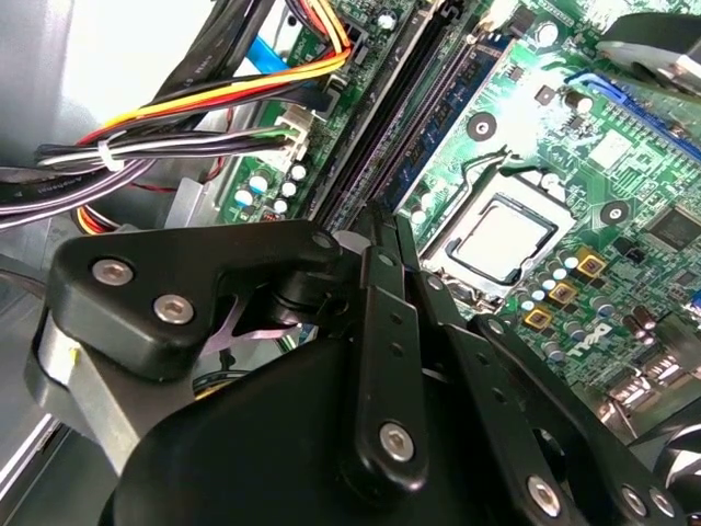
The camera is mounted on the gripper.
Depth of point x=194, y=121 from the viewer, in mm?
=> roughly 135 mm
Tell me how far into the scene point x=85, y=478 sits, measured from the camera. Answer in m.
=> roughly 0.212 m
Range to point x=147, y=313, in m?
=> roughly 0.071 m
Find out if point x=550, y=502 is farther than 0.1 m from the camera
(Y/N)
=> N
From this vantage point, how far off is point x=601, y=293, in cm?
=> roughly 21.7 cm
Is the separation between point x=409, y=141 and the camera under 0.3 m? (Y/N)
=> Y
